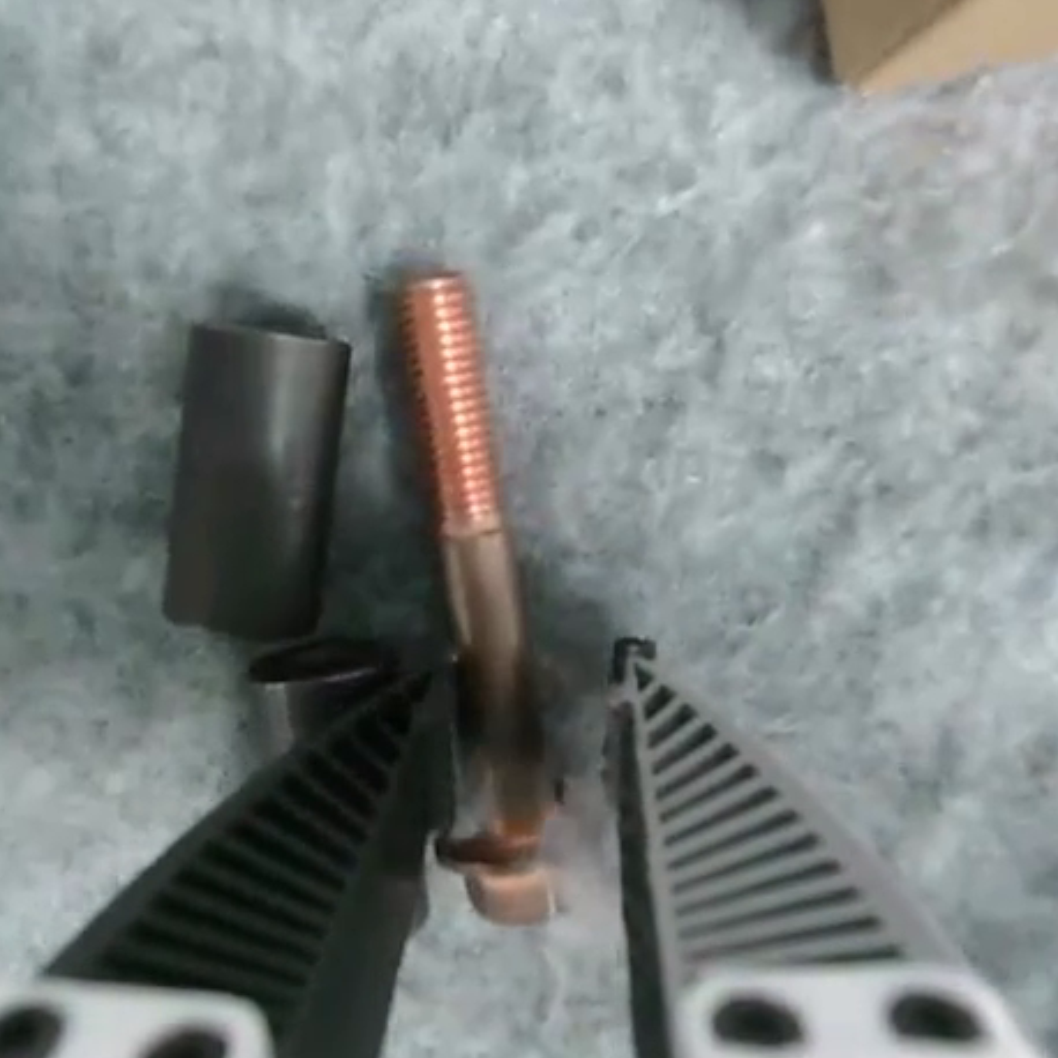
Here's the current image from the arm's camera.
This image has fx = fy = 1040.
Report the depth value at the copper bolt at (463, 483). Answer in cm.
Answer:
11.9
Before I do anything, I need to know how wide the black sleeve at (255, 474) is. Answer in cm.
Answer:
1.7
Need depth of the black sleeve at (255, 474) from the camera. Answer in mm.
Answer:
114
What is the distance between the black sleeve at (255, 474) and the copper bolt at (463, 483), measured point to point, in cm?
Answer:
2.3
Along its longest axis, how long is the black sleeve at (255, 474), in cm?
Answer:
3.4
